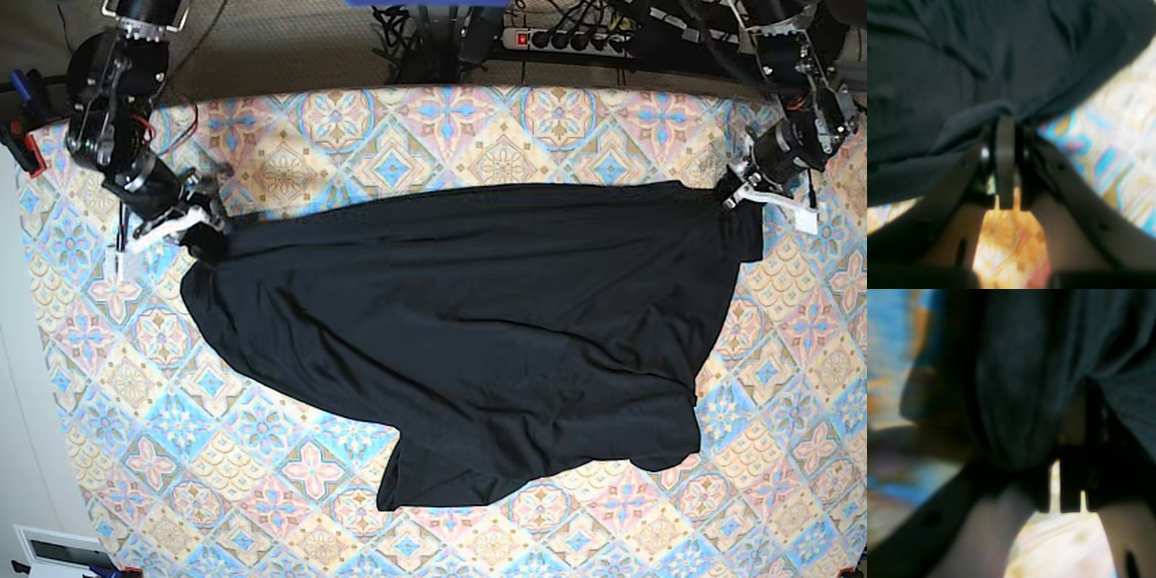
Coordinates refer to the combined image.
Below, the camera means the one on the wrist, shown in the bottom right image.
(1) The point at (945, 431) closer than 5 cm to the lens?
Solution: No
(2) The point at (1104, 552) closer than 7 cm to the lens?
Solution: No
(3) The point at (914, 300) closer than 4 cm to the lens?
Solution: No
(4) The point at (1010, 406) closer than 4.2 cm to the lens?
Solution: No
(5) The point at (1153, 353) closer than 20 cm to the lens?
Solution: Yes
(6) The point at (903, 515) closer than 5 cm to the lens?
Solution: No
